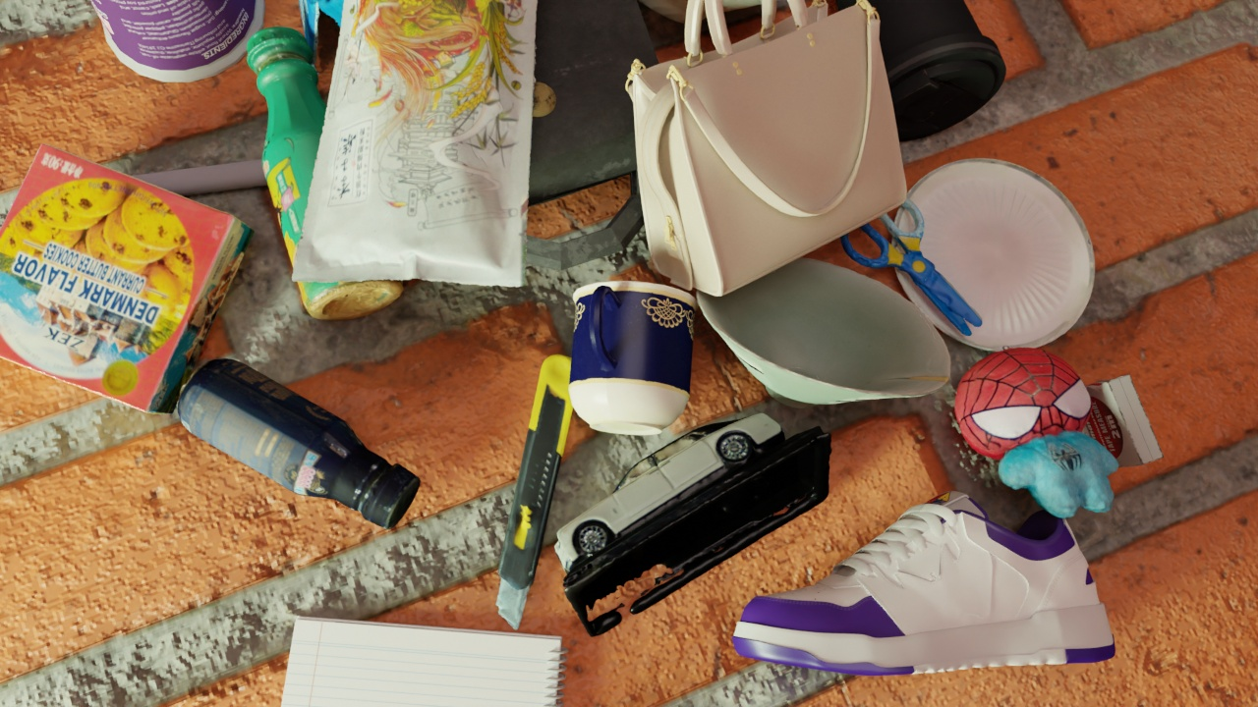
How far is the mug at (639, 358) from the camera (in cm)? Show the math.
Edges: (633, 281), (633, 435)
Physical size ≈ 10.2 cm
Apparent size = 435 - 281 = 154 px
Focal length ≈ 900 px
Distance = focal length * physical size / apparent size = 900 * 10.2 / 154 = 59.6 cm
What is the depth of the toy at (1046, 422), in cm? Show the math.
Edges: (976, 362), (1109, 509)
Physical size ≈ 13.5 cm
Apparent size = sqrt((1109 - 976)^2 + (509 - 362)^2) = 198 px
Distance = focal length * physical size / apparent size = 900 * 13.5 / 198 = 61.4 cm
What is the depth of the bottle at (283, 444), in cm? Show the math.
Edges: (187, 380), (410, 505)
Physical size ≈ 16.8 cm
Apparent size = sqrt((410 - 187)^2 + (505 - 380)^2) = 256 px
Distance = focal length * physical size / apparent size = 900 * 16.8 / 256 = 59.1 cm
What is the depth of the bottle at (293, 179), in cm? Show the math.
Edges: (252, 36), (361, 316)
Physical size ≈ 21.2 cm
Apparent size = sqrt((361 - 252)^2 + (316 - 36)^2) = 300 px
Distance = focal length * physical size / apparent size = 900 * 21.2 / 300 = 63.6 cm
